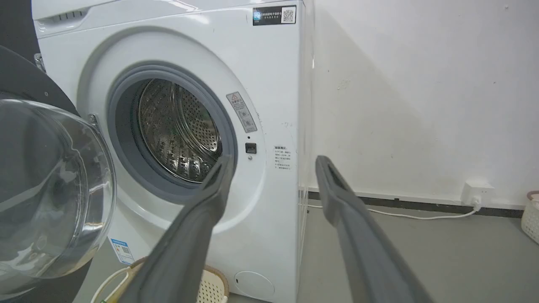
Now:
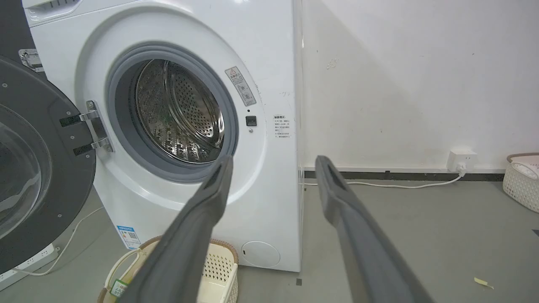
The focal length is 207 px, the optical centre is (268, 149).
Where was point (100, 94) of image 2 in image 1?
[101, 108]
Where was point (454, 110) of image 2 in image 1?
[472, 140]
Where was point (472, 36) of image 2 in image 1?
[494, 64]
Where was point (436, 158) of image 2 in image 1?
[450, 188]
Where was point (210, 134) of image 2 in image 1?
[214, 148]
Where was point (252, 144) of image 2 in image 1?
[250, 172]
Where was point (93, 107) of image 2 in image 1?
[94, 121]
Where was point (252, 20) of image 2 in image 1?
[256, 47]
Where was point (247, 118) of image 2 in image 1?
[247, 144]
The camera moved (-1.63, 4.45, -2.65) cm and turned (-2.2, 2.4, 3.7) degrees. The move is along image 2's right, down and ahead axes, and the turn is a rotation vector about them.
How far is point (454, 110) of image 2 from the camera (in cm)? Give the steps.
Same point in image 1: (472, 140)
Lens distortion: too large to triangulate
Depth ≈ 80.8 cm
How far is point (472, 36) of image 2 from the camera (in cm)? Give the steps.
Same point in image 1: (494, 64)
Lens distortion: too large to triangulate
Depth ≈ 69.5 cm
